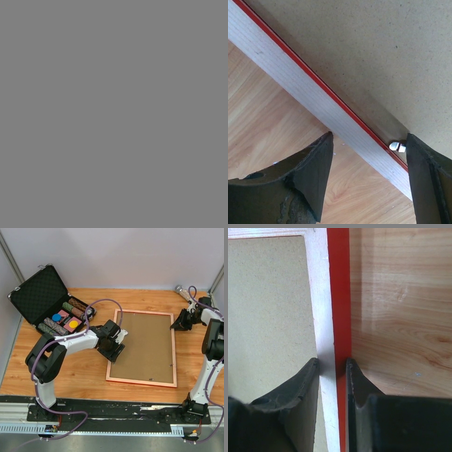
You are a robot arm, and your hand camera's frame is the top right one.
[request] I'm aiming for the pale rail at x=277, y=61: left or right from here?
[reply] The pale rail at x=277, y=61? left.
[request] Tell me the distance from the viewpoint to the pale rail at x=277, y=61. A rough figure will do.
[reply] The camera is 104mm from the pale rail at x=277, y=61.
